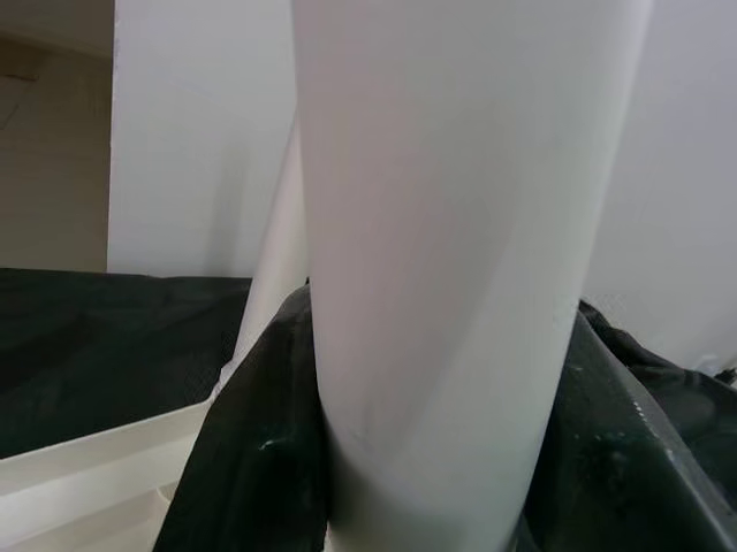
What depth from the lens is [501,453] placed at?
5.7 centimetres

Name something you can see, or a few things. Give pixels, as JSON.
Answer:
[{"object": "leg", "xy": [461, 265]}]

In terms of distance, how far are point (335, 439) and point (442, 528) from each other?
0.059 feet

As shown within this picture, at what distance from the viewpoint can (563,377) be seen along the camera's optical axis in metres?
0.06

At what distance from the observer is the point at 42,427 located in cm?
30.7

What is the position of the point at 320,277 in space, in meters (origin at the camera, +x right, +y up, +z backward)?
(-0.007, 0.000, -0.058)

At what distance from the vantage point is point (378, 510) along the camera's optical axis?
61 mm

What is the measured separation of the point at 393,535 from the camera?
0.06 metres

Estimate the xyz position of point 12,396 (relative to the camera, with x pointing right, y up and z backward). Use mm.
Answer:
(-251, -84, -318)

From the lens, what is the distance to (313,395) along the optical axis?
6.2cm

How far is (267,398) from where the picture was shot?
0.06 m

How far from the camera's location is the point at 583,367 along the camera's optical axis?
0.06 metres

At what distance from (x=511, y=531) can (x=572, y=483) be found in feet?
0.05

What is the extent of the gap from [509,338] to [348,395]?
2.1cm
